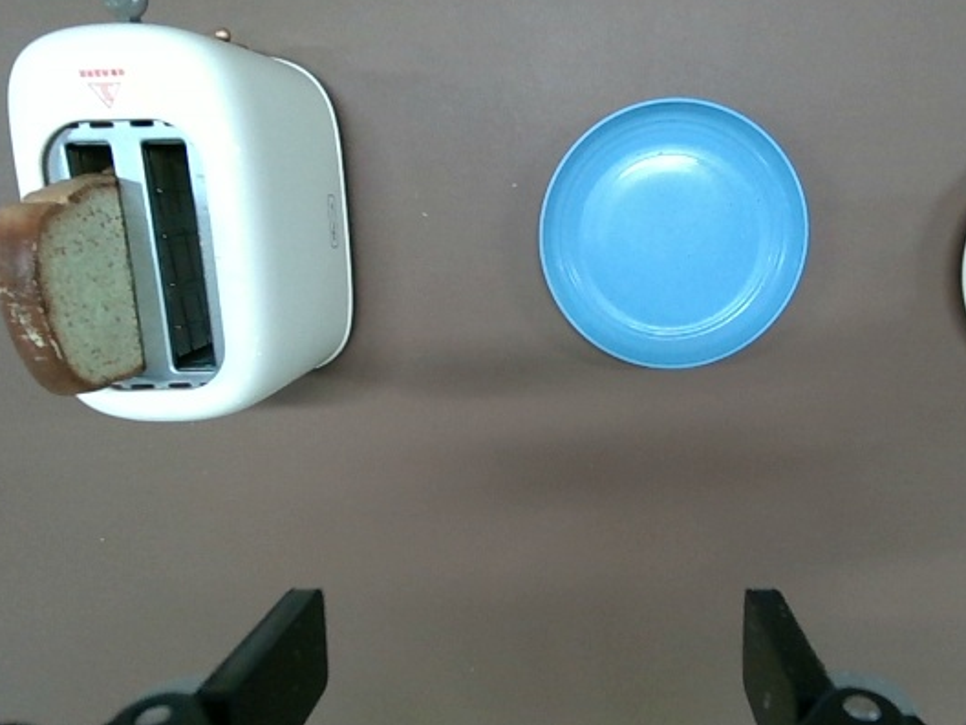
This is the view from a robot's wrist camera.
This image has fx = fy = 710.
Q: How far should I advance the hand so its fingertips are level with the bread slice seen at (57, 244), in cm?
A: 18.3 centimeters.
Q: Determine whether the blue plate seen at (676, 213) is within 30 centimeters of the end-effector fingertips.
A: No.
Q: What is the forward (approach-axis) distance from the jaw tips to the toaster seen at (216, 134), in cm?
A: 23.1 centimeters.
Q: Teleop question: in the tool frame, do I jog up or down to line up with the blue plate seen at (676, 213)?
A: Up.
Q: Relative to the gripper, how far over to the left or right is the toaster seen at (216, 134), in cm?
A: Left: 18.8 centimeters.
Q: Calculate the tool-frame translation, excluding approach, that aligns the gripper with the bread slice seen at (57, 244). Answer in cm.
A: Left: 24.3 centimeters / up: 9.1 centimeters.
